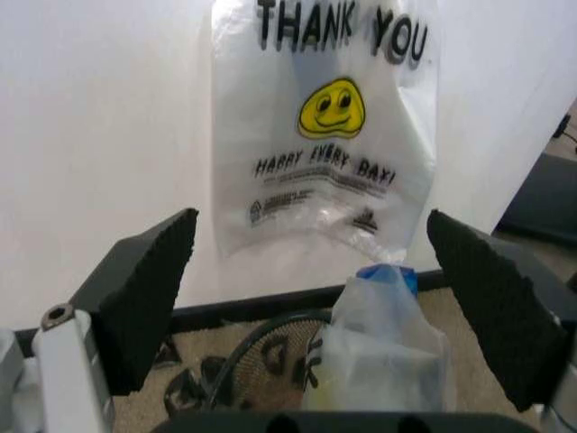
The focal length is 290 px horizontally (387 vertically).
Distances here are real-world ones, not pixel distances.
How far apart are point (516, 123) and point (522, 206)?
0.603m

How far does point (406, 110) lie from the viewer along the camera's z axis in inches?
14.33

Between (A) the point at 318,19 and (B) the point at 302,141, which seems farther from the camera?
(B) the point at 302,141

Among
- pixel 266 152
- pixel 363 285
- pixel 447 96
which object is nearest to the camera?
pixel 363 285

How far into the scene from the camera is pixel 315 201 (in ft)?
1.585

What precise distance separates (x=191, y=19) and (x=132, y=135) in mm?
130

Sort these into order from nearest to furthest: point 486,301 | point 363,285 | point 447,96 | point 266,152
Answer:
1. point 486,301
2. point 363,285
3. point 266,152
4. point 447,96

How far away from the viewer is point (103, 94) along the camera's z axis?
12.85 inches

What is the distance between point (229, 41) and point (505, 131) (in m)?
0.516

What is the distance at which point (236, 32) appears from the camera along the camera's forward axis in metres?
0.303

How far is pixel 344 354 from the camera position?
0.251 meters

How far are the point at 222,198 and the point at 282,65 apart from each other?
0.499 ft

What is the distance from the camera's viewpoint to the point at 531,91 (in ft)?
1.651

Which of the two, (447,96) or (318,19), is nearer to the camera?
(318,19)

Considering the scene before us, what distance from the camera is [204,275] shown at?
51.4 cm

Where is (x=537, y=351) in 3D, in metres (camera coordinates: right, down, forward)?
(0.065, 0.026, 0.076)

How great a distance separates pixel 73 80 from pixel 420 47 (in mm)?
398

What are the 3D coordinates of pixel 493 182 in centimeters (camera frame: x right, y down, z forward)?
(42.9, -5.8, 60.7)

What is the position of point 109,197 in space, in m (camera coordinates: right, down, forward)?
(-0.241, -0.023, 0.391)

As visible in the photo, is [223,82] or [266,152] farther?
[266,152]

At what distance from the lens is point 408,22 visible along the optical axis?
13.12 inches

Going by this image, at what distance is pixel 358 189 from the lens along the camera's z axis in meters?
0.447

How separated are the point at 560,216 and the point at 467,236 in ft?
4.062
